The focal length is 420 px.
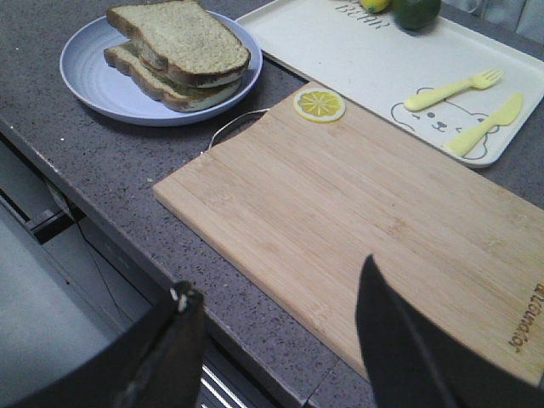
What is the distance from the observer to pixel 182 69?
42.7 centimetres

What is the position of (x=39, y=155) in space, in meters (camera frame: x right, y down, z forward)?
(-0.226, -0.038, 0.415)

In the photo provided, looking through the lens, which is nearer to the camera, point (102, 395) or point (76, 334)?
point (102, 395)

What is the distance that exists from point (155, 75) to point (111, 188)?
0.490ft

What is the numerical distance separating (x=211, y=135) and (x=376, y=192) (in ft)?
0.60

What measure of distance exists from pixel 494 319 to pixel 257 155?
0.800ft

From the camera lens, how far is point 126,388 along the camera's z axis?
0.219 ft

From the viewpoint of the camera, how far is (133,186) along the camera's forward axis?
15.65 inches

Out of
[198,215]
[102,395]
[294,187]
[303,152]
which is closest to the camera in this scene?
[102,395]

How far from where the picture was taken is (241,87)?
48.5cm

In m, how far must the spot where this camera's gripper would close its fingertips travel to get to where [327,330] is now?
0.20

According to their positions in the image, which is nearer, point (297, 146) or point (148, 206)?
point (148, 206)

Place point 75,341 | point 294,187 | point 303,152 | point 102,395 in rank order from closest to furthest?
point 102,395, point 294,187, point 303,152, point 75,341

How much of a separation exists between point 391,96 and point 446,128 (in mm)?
77

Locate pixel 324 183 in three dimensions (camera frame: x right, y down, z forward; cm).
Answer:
(5.2, -1.0, 39.6)

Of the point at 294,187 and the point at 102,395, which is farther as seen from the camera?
the point at 294,187

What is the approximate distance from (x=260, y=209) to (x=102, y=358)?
29.5 cm

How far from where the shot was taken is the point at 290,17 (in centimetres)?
61.6

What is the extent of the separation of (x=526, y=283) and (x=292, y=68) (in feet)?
1.12

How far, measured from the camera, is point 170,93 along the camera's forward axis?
17.86 inches

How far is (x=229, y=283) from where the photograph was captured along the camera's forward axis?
34.1cm

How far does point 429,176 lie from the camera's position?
0.41 m

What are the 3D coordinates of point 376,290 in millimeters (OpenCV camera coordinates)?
(26, 23, 102)

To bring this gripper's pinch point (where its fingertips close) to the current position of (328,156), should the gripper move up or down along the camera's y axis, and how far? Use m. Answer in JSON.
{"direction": "up", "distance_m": 0.069}

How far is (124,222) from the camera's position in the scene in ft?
1.22

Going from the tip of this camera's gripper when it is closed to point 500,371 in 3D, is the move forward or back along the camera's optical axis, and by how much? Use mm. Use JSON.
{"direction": "back", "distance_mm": 47}

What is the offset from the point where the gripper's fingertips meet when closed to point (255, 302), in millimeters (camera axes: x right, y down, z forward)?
(-14, 54, 215)
